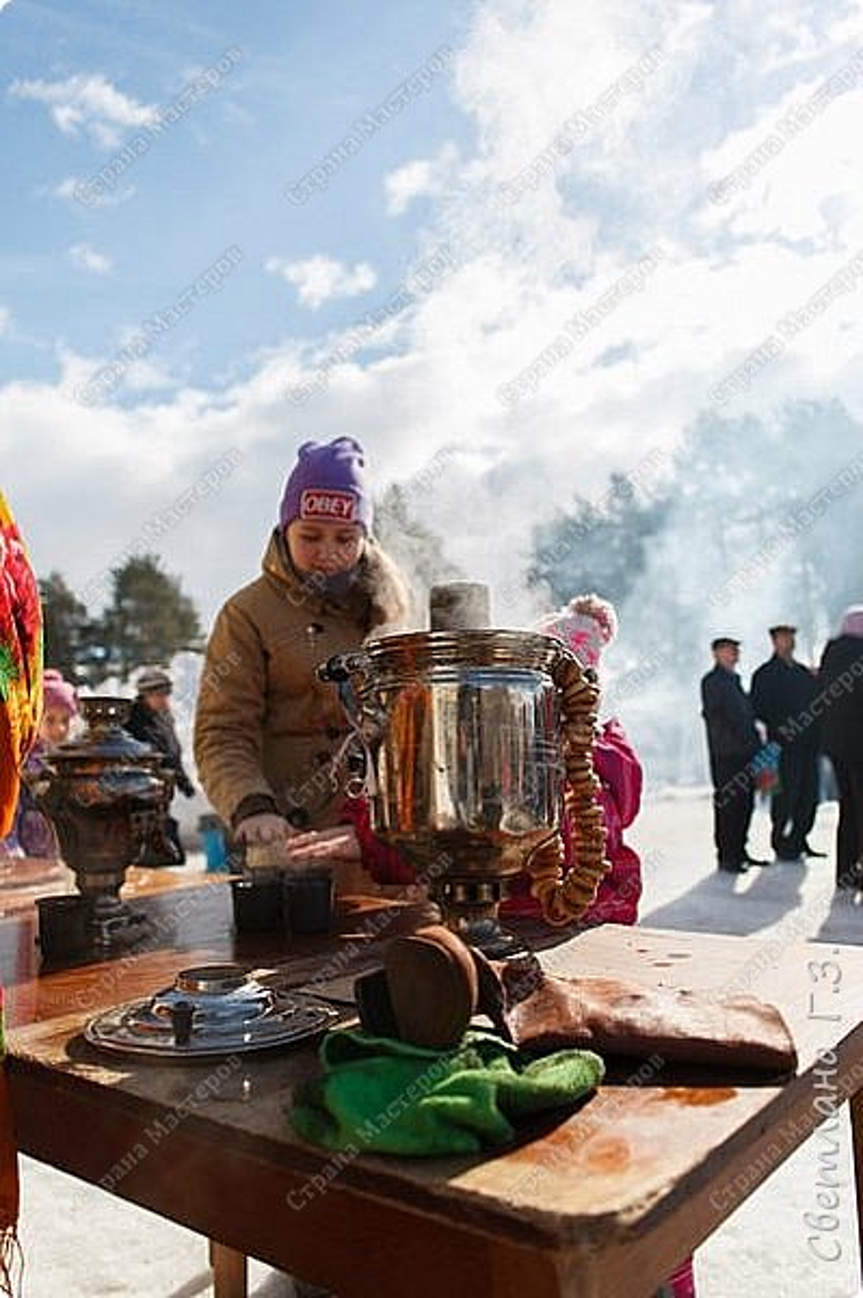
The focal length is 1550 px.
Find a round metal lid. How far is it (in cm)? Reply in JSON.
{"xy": [208, 1017], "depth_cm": 168.2}
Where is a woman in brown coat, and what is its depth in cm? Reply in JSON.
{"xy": [282, 658], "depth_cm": 293.8}
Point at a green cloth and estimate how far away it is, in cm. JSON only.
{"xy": [433, 1093], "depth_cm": 143.1}
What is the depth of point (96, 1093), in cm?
158.8
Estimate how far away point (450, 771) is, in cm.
178.0
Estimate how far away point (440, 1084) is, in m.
1.434
